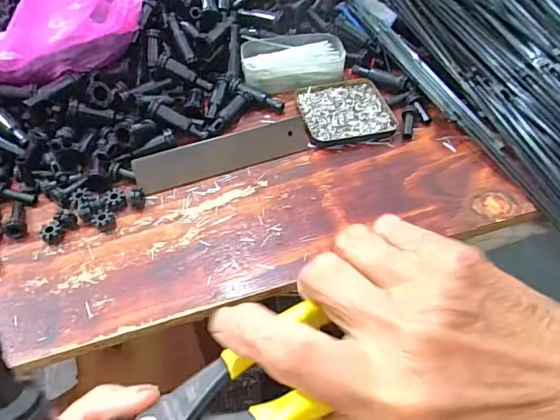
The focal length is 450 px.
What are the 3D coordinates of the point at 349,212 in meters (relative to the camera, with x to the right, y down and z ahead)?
(0.065, 0.002, 0.423)

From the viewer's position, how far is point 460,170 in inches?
18.02

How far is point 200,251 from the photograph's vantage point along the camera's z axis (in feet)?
1.309

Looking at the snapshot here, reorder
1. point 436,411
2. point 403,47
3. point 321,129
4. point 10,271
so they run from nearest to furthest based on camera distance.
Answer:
point 436,411 → point 10,271 → point 321,129 → point 403,47

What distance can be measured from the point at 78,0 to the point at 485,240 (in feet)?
1.552

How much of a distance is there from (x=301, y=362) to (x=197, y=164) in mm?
329

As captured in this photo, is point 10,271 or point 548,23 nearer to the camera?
point 10,271

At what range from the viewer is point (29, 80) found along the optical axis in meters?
0.462

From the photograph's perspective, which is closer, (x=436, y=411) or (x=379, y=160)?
(x=436, y=411)

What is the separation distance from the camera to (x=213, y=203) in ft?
1.423

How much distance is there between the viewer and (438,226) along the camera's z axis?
415 mm

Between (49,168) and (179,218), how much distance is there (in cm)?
14.2

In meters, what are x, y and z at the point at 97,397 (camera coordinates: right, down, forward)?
(-0.070, 0.072, 0.173)

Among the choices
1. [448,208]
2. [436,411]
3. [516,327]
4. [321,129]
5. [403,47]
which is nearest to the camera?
[436,411]

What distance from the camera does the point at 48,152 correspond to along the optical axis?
1.449 feet

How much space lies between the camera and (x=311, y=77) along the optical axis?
1.735 feet

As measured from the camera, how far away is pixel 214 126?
1.607ft

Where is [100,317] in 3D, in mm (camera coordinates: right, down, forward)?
(-144, 86, 362)

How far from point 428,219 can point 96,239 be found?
12.04 inches

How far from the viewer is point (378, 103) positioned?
20.17 inches

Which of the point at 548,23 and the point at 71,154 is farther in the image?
the point at 548,23

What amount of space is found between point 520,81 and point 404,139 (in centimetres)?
13.7

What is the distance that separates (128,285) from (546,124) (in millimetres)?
426
